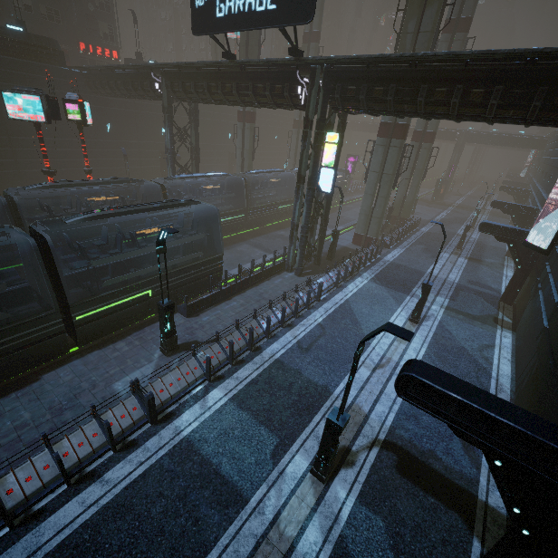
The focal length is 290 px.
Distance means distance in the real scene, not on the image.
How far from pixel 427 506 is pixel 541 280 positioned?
13378 mm

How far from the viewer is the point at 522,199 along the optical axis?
132 feet

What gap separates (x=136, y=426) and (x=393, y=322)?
1333 centimetres

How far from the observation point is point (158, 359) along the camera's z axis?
474 inches

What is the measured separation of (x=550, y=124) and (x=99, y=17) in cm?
4916

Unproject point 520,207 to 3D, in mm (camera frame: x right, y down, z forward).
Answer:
(22259, -6583, 26997)

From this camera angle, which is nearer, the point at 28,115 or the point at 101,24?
the point at 28,115

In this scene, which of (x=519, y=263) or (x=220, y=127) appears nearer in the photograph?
(x=519, y=263)

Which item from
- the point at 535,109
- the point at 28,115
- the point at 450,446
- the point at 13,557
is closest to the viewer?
the point at 13,557

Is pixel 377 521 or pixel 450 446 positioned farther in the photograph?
pixel 450 446

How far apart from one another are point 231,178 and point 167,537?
82.6 ft

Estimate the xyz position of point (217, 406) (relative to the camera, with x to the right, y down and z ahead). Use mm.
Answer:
(-2198, 4545, 10348)

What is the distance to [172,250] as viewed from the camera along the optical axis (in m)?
17.0

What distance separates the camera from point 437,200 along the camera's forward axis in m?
53.6

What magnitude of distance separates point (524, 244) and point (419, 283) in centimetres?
655

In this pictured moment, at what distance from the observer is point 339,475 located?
874 cm

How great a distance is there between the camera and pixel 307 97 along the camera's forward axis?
15933mm

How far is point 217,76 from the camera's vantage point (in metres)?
18.3

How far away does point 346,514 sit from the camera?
7.82 m

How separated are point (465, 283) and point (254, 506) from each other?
2147 centimetres

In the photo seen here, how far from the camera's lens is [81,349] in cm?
1324

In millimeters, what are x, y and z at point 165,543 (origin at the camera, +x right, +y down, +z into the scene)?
(-2713, 6301, 6874)

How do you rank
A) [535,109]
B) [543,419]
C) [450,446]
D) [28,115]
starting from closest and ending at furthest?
[543,419] → [450,446] → [535,109] → [28,115]
